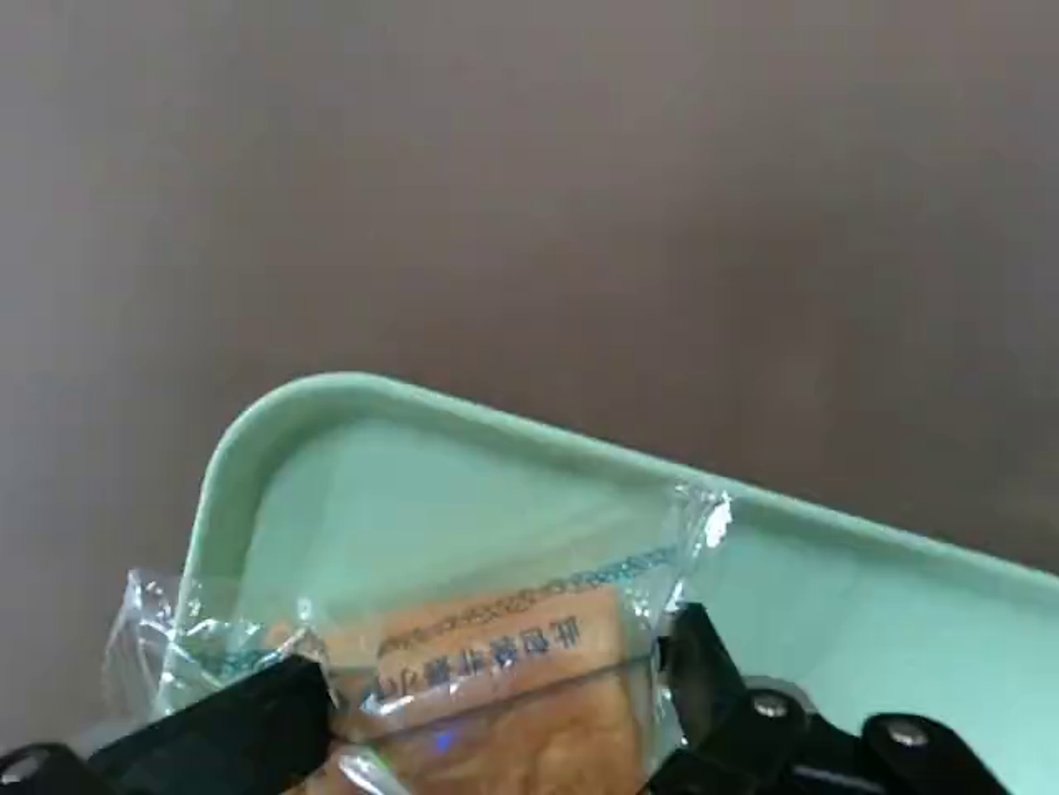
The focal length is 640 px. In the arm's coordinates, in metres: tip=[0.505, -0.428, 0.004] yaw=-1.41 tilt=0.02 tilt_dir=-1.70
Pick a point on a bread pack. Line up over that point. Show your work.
Bread pack: at (497, 663)
Going straight down, the gripper lands at: (498, 614)
Offset right in the picture ~ 0.001 m
Offset up in the picture ~ 0.001 m
Picture right, in the arm's axes = (cos(yaw), sin(yaw)) = (cos(-1.41), sin(-1.41)) = (0.160, -0.987)
Picture up, in the arm's axes = (-sin(yaw), cos(yaw)) = (0.987, 0.160)
Move = offset right * picture right + offset up * picture up = 0.001 * (0.160, -0.987) + 0.001 * (0.987, 0.160) = (0.001, -0.001) m
Goal = tip + move = (0.505, -0.428) + (0.001, -0.001) = (0.506, -0.429) m
Length of the move = sqrt(0.001**2 + (-0.001)**2) = 0.001 m
Lined up already (within 0.02 m)? 0.001 < 0.02, so yes
